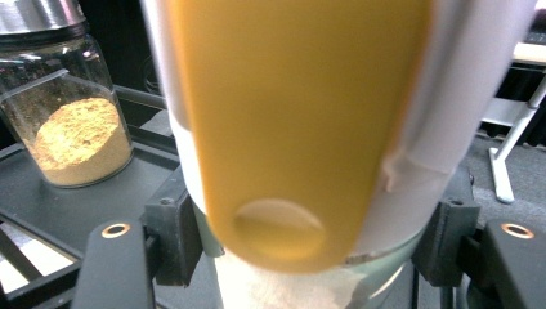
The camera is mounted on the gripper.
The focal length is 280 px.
delta depth point (489,149) vs point (514,196)?
1.1 feet.
From where this photo was taken, how far away is point (500,182)?
5.6 feet.
please estimate depth for point (479,192)
5.4 feet.
Tell me if point (491,149) is nearer to the camera than 10 feet. True or false?
True.
Depth estimate for point (524,74), please.
5.6 feet.
At what distance from the camera does point (545,182) appear?
5.7 feet.
distance point (524,74) and point (545,182)
2.2 feet.
